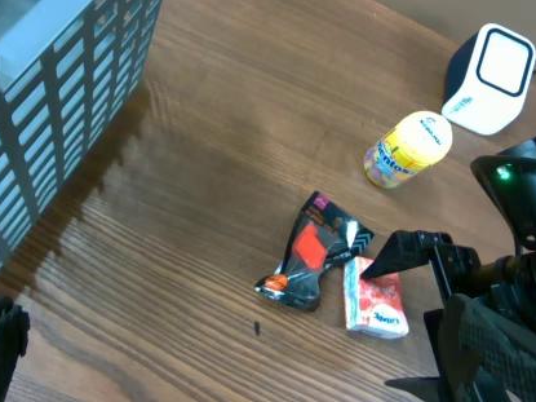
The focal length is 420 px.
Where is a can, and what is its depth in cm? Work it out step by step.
Position in the image: (413, 145)
Opposite edges: (366, 172), (448, 123)
Span in the image = sqrt((448 - 366)^2 + (172 - 123)^2) = 96 px
Physical span ≈ 10.5 cm
Depth = focal length * physical span / span in the image = 420 * 10.5 / 96 = 45.9 cm
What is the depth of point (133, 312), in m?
0.385
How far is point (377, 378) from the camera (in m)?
0.413
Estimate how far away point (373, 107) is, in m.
0.569
